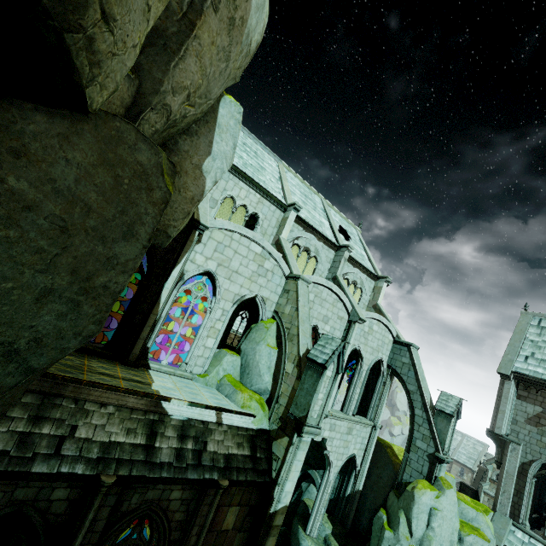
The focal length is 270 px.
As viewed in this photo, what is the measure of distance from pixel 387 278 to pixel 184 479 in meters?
21.2

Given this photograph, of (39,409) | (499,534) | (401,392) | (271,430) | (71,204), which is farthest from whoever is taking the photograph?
(401,392)

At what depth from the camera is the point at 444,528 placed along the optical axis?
47.7 ft

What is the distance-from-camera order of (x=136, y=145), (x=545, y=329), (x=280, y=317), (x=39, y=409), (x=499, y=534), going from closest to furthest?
(x=136, y=145) → (x=39, y=409) → (x=280, y=317) → (x=499, y=534) → (x=545, y=329)

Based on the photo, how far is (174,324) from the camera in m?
27.5

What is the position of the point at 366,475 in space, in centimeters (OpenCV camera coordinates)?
(669, 1452, 1956)

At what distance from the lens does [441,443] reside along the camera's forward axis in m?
16.5

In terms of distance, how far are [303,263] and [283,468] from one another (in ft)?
75.4

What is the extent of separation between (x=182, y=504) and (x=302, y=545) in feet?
43.4

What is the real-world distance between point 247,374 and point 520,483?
744 inches

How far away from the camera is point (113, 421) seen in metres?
7.90

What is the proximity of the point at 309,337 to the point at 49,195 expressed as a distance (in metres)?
10.9

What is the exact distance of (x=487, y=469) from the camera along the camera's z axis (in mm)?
34250

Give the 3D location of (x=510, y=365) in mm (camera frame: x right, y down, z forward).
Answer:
(16767, 6532, 19266)

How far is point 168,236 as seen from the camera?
768cm

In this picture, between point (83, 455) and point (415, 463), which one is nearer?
point (83, 455)

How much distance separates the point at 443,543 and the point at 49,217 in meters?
21.9

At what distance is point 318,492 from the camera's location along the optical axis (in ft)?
57.4

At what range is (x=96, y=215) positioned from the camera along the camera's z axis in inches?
173

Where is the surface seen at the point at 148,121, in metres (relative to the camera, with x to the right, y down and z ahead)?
(-2.52, -3.07, 5.54)

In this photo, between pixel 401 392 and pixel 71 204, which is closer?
pixel 71 204

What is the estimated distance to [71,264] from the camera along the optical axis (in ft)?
14.1

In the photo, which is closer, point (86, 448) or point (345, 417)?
point (86, 448)
